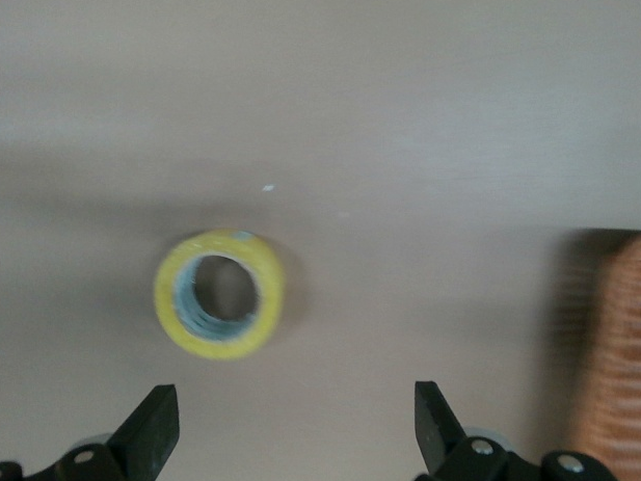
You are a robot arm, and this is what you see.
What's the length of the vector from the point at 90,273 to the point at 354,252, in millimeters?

255 millimeters

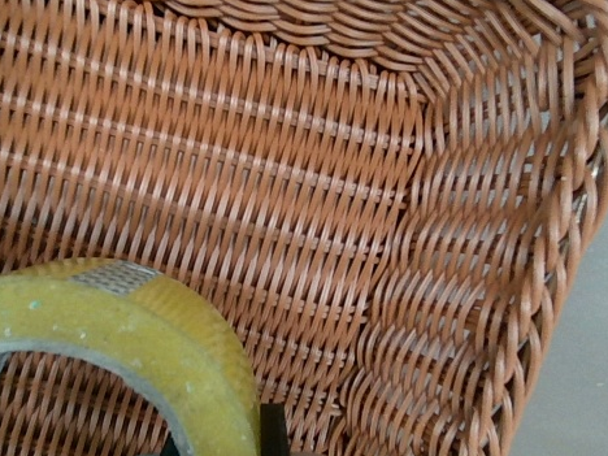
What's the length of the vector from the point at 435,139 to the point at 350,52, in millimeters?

47 millimeters

